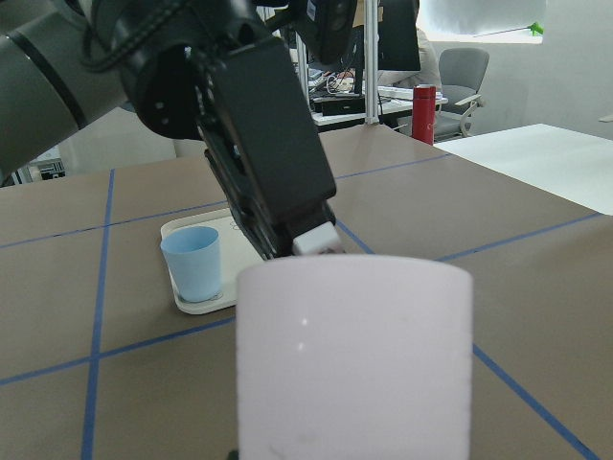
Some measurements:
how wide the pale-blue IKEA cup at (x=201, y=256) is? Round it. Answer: approx. 7 centimetres
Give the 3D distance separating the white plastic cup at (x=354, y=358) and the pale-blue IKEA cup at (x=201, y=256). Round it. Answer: approx. 49 centimetres
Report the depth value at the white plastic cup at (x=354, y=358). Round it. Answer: approx. 11 centimetres
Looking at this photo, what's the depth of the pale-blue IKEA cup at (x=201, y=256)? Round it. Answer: approx. 57 centimetres
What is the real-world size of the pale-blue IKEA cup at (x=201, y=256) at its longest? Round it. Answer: approx. 11 centimetres
